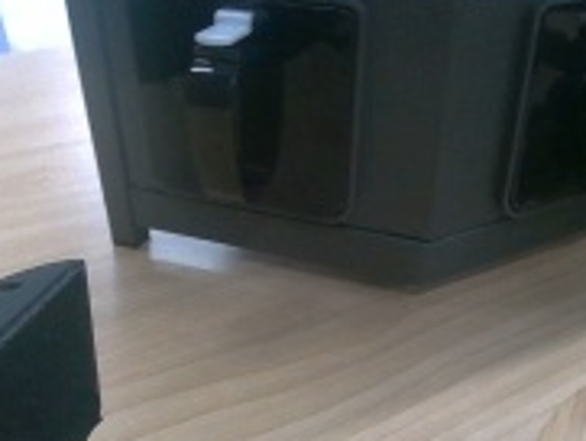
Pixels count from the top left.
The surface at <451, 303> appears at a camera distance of two hundred thirty millimetres.
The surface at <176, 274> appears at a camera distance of two hundred forty-eight millimetres.
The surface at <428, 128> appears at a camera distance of one hundred eighty-one millimetres.
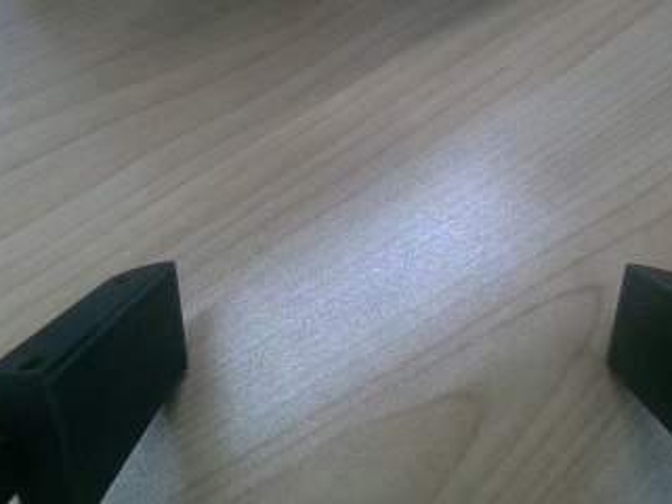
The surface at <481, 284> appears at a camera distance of one hundred twenty-four millimetres.
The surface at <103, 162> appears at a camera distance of one hundred forty-nine millimetres.
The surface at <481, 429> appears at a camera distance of one hundred six millimetres.
